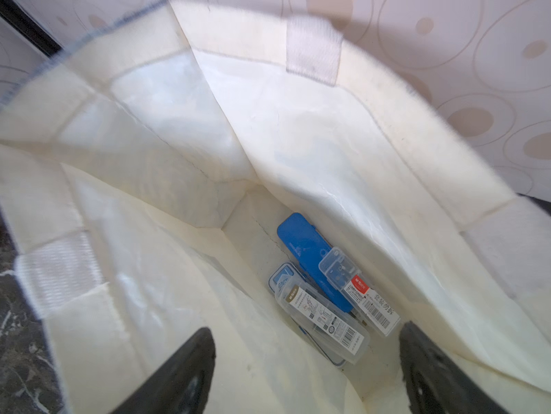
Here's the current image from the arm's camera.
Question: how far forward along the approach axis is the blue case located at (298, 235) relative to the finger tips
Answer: 243 mm

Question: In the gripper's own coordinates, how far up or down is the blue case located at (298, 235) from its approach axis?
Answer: 113 mm down

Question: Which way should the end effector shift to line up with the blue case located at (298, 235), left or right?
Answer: Left

